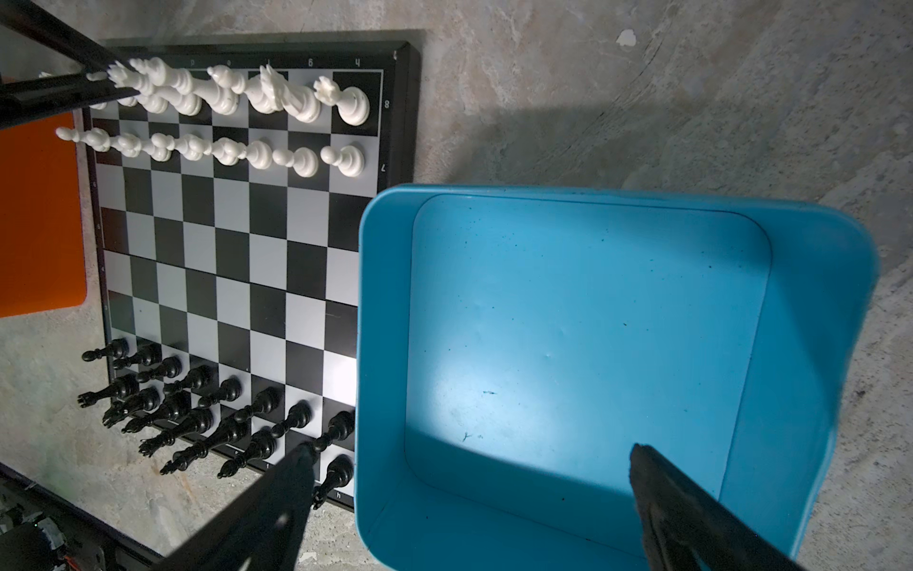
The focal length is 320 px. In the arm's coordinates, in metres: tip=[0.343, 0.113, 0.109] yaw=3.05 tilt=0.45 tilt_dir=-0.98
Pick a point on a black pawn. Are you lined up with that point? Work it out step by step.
Black pawn: at (115, 349)
Going straight down, the gripper lands at: (515, 350)
Error right in the image ≈ -0.333 m
Error up in the image ≈ -0.026 m
Image right, in the arm's axes = (cos(yaw), sin(yaw)) = (cos(3.05), sin(3.05)) = (-0.996, 0.091)
Image up, in the arm's axes = (-sin(yaw), cos(yaw)) = (-0.091, -0.996)
Move = error right · image right + error up · image up = -0.333 · (-0.996, 0.091) + (-0.026) · (-0.091, -0.996) = (0.334, -0.004) m
New position = tip + move = (0.343, 0.113) + (0.334, -0.004) = (0.677, 0.109) m
Distance to move = √(0.334² + (-0.004)²) = 0.334 m
Lined up (within 0.02 m)? 0.334 ≥ 0.02, so no
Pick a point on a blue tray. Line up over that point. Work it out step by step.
Blue tray: at (575, 324)
Going straight down, the gripper lands at: (515, 350)
Error right in the image ≈ 0.032 m
Error up in the image ≈ 0.018 m
Image right, in the arm's axes = (cos(yaw), sin(yaw)) = (cos(3.05), sin(3.05)) = (-0.996, 0.091)
Image up, in the arm's axes = (-sin(yaw), cos(yaw)) = (-0.091, -0.996)
Move = error right · image right + error up · image up = 0.032 · (-0.996, 0.091) + 0.018 · (-0.091, -0.996) = (-0.034, -0.015) m
New position = tip + move = (0.343, 0.113) + (-0.034, -0.015) = (0.309, 0.098) m
Distance to move = √((-0.034)² + (-0.015)²) = 0.037 m
Lined up before moving (within 0.02 m)? 0.037 ≥ 0.02, so no
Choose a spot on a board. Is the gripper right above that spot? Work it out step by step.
Board: at (229, 246)
Going straight down, the gripper lands at: (515, 350)
Error right in the image ≈ -0.200 m
Error up in the image ≈ 0.056 m
Image right, in the arm's axes = (cos(yaw), sin(yaw)) = (cos(3.05), sin(3.05)) = (-0.996, 0.091)
Image up, in the arm's axes = (-sin(yaw), cos(yaw)) = (-0.091, -0.996)
Move = error right · image right + error up · image up = -0.200 · (-0.996, 0.091) + 0.056 · (-0.091, -0.996) = (0.194, -0.074) m
New position = tip + move = (0.343, 0.113) + (0.194, -0.074) = (0.537, 0.039) m
Distance to move = √(0.194² + (-0.074)²) = 0.208 m
Lined up (within 0.02 m)? 0.208 ≥ 0.02, so no
